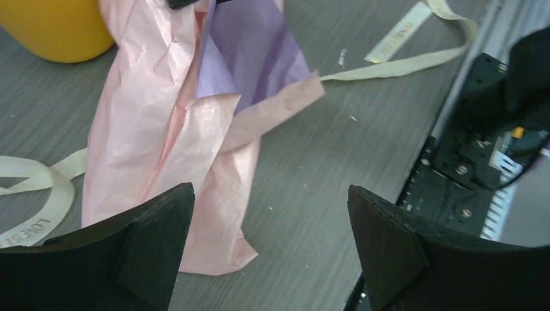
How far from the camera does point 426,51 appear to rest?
406 mm

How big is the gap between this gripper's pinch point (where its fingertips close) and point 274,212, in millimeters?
185

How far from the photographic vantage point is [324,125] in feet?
1.18

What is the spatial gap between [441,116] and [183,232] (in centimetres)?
38.0

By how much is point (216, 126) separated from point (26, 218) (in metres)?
0.26

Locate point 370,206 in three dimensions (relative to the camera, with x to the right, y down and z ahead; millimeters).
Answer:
(39, 21, 115)

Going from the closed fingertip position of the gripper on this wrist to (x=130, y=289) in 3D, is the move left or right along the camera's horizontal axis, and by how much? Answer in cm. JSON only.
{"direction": "left", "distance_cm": 4.1}

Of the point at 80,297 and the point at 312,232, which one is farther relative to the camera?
the point at 312,232

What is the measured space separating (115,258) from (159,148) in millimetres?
127

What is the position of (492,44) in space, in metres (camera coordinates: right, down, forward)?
(0.333, -0.171, 0.423)

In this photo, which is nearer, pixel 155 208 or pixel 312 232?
pixel 155 208

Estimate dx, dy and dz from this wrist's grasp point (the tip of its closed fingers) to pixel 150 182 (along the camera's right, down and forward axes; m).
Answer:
(-0.085, 0.000, 0.050)

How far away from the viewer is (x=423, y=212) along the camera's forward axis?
34.7 cm

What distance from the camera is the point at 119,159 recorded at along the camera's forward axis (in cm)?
18.9

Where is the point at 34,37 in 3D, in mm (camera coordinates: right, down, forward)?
(-250, -123, 288)

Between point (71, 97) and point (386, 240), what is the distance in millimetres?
379

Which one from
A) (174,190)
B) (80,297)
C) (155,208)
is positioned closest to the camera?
(80,297)

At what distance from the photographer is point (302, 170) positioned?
1.126ft

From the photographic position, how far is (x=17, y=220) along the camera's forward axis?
0.29 meters

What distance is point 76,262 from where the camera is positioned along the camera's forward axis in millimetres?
62

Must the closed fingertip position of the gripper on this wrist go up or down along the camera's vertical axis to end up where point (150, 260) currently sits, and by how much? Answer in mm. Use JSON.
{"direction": "down", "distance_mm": 18}

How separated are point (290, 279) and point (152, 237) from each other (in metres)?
0.25

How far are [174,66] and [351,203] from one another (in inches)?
5.31

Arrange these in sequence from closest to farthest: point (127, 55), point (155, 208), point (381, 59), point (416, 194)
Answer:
point (155, 208) < point (127, 55) < point (416, 194) < point (381, 59)

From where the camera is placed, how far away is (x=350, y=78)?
1.231 feet

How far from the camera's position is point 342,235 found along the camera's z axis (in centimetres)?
33.1

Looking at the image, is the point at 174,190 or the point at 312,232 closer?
the point at 174,190
